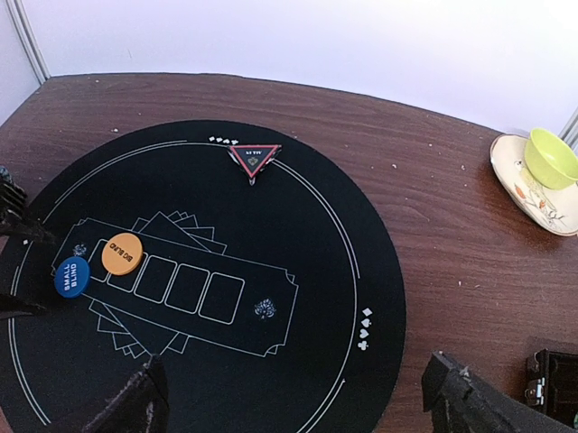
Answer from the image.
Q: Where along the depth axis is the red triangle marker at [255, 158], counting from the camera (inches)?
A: Looks like 14.2 in.
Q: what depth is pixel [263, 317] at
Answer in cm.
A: It's 26.3 cm away.
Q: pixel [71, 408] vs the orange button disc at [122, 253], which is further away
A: The orange button disc at [122, 253] is the farther one.
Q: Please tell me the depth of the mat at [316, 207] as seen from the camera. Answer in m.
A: I'd say 0.335 m.
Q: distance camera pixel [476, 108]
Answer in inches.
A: Its depth is about 17.8 in.
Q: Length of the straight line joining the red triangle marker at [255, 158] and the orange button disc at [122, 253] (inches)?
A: Somewhere around 7.4 in.
